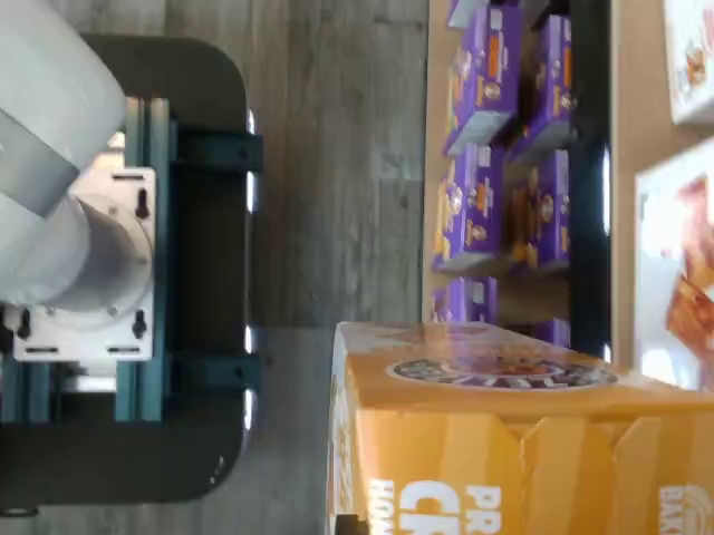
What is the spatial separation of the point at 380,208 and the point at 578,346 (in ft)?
2.317

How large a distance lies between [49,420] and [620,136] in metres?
0.585

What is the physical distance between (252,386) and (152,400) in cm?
10.2

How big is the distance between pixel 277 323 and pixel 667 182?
788 millimetres

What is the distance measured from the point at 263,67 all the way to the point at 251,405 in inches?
23.78

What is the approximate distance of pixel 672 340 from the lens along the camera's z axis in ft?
1.069

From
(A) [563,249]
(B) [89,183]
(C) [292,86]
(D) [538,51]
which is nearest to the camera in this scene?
(B) [89,183]

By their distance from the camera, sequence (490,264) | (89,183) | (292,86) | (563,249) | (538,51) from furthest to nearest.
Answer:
(292,86) → (490,264) → (538,51) → (563,249) → (89,183)

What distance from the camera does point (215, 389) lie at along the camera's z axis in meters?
0.704

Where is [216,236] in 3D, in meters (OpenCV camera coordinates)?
(-0.166, -0.048, 0.745)

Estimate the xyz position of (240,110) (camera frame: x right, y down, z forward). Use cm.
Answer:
(-14.3, -19.2, 76.5)

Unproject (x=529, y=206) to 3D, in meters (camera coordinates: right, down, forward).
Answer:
(0.229, -0.103, 0.946)

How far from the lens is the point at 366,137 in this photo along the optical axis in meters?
1.108

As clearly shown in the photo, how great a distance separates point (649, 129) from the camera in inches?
15.04

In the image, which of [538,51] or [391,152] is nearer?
[538,51]

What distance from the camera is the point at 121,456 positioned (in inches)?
27.90

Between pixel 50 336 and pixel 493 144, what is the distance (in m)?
0.692

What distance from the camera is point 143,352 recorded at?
0.652 m

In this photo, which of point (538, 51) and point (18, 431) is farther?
point (538, 51)

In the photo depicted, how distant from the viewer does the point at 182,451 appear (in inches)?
28.18

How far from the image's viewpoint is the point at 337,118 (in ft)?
3.633

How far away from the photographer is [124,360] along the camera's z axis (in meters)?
0.655
